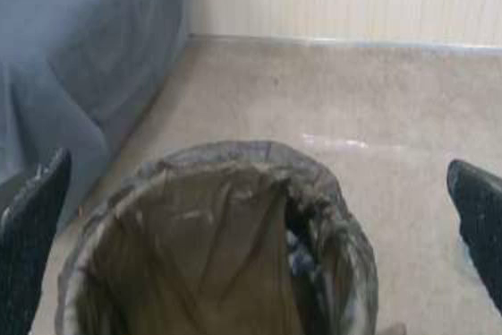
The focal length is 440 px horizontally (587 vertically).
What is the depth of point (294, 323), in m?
0.477
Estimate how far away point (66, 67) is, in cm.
68.0
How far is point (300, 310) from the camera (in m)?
0.448
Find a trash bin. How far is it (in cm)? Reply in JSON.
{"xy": [216, 320], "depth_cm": 53.2}
